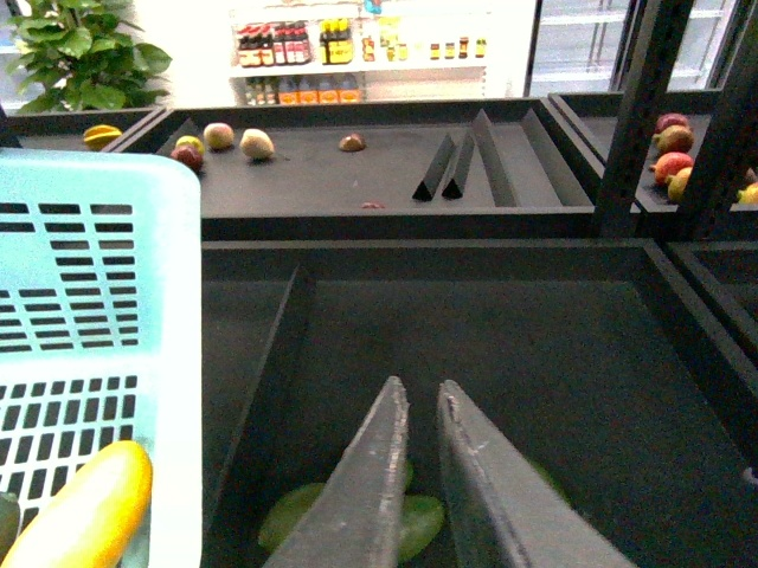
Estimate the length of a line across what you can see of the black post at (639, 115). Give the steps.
True size ~ 5.0 cm
Opposite edges: (620, 111), (655, 120)
Apparent size = sqrt((655 - 620)**2 + (120 - 111)**2) = 36 px
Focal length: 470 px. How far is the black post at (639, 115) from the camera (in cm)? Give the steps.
Depth = focal length * true size / apparent size = 470 * 5.0 / 36 = 65.3 cm
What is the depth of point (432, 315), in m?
0.746
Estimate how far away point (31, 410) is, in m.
0.372
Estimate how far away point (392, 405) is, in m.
0.085
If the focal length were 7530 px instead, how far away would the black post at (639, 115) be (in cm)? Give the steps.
Depth = focal length * true size / apparent size = 7530 * 5.0 / 36 = 1045.8 cm
